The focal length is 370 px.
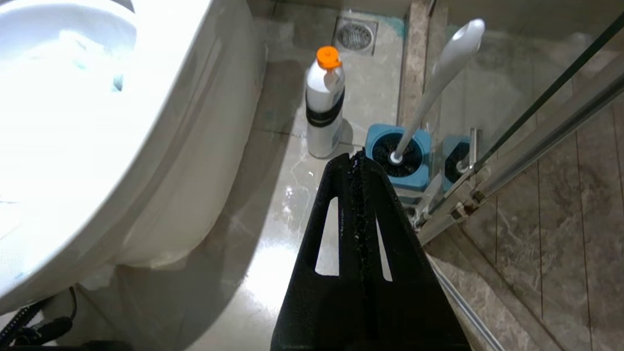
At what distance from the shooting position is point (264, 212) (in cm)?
71.6

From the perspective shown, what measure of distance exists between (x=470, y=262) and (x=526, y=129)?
1.432ft

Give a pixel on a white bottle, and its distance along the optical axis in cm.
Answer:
[325, 110], 59.0 cm

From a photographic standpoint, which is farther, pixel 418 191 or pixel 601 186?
pixel 601 186

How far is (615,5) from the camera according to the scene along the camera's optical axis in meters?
0.205

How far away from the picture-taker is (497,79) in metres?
0.358

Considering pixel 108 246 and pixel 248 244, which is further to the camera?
pixel 248 244

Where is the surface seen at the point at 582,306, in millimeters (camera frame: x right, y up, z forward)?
(480, -232, 636)

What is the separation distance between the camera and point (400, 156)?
0.558 metres

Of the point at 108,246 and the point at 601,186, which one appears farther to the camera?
the point at 601,186

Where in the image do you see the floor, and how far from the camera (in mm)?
[269,254], 690 mm

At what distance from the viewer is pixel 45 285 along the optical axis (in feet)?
1.007

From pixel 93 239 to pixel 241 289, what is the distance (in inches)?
15.02

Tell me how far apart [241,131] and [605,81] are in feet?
1.992

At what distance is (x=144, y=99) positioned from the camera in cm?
34.2

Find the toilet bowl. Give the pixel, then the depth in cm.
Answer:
(138,150), 32.2 cm

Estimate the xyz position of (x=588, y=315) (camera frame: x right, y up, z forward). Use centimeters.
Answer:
(48.7, -24.6, 63.2)

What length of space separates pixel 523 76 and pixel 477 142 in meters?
0.092

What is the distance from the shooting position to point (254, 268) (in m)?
0.680

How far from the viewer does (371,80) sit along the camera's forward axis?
2.706 feet
